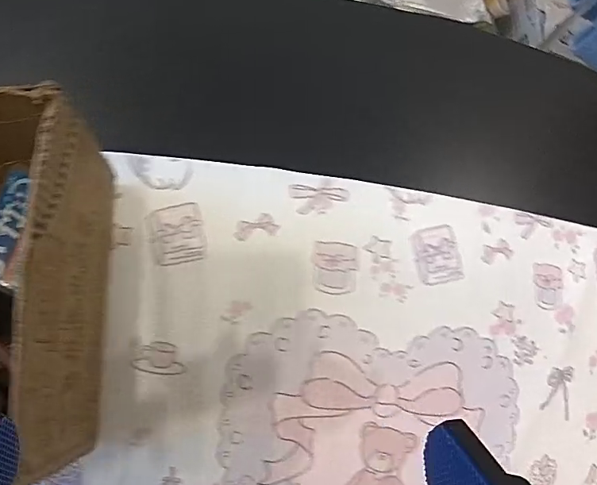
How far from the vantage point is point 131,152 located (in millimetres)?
339

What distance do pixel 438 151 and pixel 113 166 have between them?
0.814 feet

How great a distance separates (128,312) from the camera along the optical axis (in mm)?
313

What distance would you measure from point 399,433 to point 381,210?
0.159 meters

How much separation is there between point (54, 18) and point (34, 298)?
294 millimetres

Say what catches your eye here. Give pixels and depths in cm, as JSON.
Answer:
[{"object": "white mat", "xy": [378, 333], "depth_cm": 33.5}]

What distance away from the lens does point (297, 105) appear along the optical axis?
1.202ft

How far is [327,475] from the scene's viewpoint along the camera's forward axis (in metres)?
0.308

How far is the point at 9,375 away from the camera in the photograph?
280mm

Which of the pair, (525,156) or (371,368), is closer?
(371,368)

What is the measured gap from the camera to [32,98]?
0.201 meters

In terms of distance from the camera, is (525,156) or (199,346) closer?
(199,346)

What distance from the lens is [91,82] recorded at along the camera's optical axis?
0.349m

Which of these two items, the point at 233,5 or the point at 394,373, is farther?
the point at 233,5

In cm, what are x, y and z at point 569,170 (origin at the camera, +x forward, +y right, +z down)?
(39.6, 24.9, -6.9)

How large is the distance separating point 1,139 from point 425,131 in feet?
1.007

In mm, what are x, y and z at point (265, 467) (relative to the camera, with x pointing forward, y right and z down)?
(303, -19, 150)

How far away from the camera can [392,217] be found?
35.6cm
